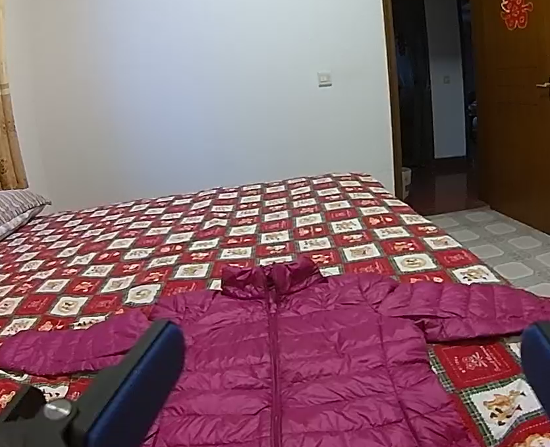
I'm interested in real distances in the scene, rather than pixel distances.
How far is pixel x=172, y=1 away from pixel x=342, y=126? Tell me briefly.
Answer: The 3D distance between pixel x=172, y=1 and pixel x=342, y=126 comes to 4.2 feet.
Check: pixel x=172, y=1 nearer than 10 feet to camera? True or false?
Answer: True
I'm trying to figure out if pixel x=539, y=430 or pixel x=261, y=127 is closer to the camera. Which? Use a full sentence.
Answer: For pixel x=539, y=430 versus pixel x=261, y=127, closer to the camera is pixel x=539, y=430.
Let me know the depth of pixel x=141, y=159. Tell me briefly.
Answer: Pixel x=141, y=159 sits 7.6 feet from the camera.
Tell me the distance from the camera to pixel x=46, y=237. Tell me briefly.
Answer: The depth of pixel x=46, y=237 is 4.3 feet.
